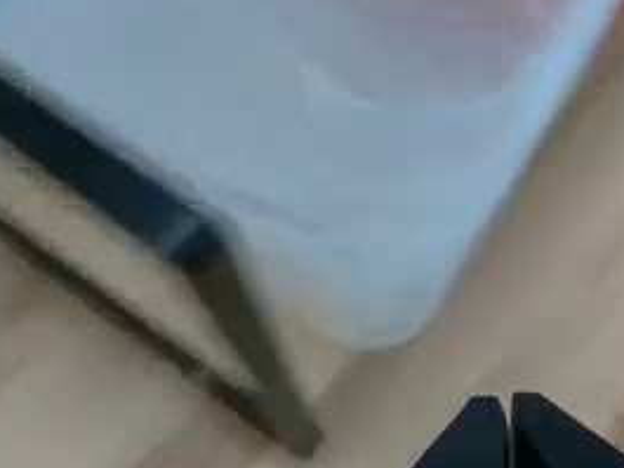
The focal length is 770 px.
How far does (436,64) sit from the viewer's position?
0.315 meters

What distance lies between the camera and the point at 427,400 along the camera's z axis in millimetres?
281

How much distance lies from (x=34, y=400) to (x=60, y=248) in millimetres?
58

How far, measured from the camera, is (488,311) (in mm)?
300

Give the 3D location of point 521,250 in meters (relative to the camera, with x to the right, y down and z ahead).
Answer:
(0.089, 0.007, 0.315)

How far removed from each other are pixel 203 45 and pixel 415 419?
17.4 cm

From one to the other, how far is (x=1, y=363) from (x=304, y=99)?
151 mm

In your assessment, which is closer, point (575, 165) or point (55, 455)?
point (55, 455)

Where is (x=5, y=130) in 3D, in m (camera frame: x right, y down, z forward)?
(-0.045, -0.015, 0.123)

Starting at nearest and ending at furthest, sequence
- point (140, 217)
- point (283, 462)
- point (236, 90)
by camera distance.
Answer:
1. point (140, 217)
2. point (283, 462)
3. point (236, 90)

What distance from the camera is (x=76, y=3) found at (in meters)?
0.328

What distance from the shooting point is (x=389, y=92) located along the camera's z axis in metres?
0.315

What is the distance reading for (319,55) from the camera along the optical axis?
1.063 feet

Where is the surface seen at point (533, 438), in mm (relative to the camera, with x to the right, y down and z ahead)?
(26, 24, 84)

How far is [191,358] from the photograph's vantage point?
277mm

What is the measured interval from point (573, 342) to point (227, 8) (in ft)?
0.648

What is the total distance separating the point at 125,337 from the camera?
11.63 inches

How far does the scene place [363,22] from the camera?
1.064 feet

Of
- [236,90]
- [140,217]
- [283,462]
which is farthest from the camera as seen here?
[236,90]

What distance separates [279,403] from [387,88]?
0.153 meters

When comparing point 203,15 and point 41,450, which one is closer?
point 41,450

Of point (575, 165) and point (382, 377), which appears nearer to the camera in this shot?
point (382, 377)

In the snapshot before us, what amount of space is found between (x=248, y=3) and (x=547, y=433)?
27.9cm
